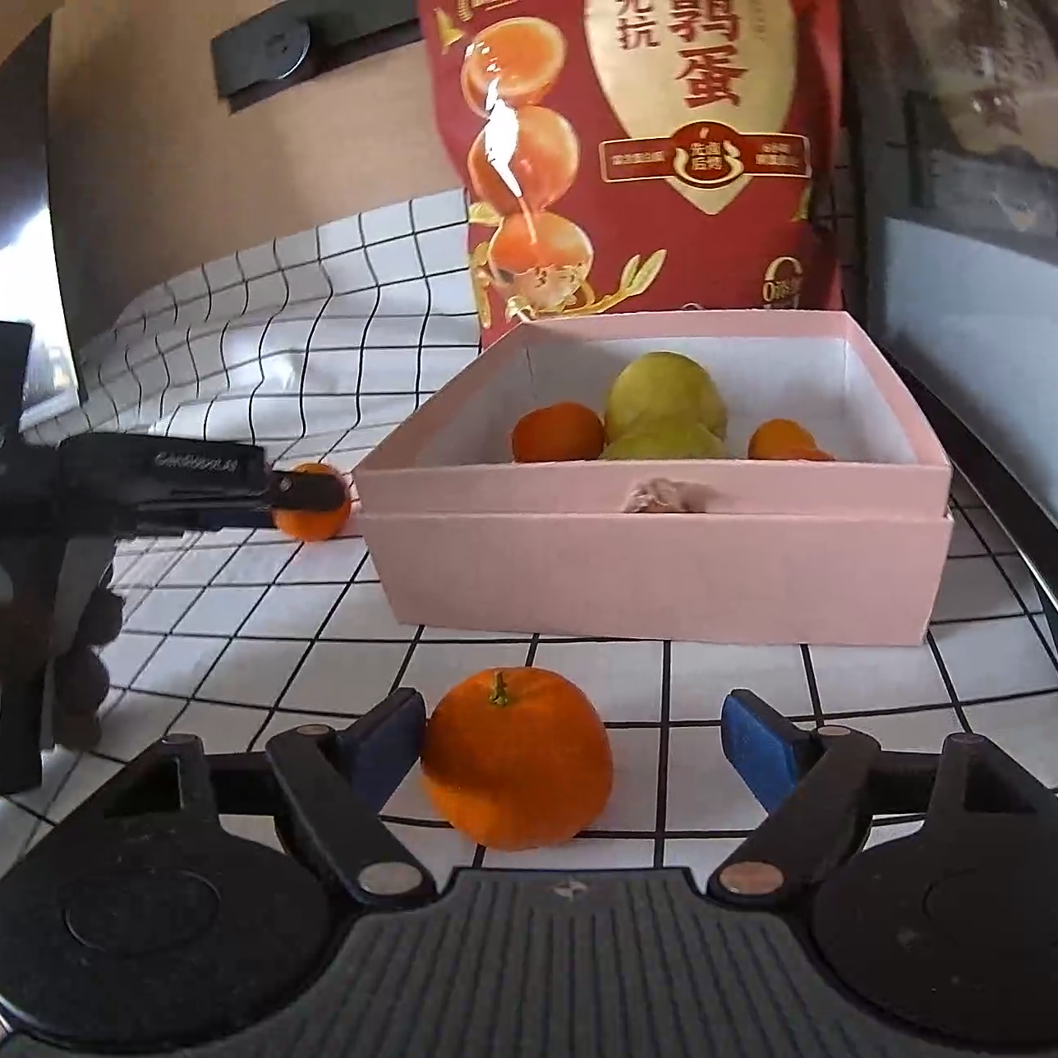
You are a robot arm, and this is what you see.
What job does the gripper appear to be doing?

Picking up fruit, probably to put in the box.

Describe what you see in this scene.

A black gripper with blue pads on its jaws is open around an orange citrus fruit on a white cloth with black grid lines. Behind it is an open pink box holding orange and yellow-green fruit, with a large red printed bag standing at the back. On the left, another black device is beside a second orange fruit outside the box.

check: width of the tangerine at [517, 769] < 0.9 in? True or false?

False

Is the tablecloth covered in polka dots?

No, it has a grid pattern.

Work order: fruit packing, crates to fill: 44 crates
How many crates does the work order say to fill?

The work order says to fill 44 crates.

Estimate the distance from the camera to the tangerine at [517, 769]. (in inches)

4.7

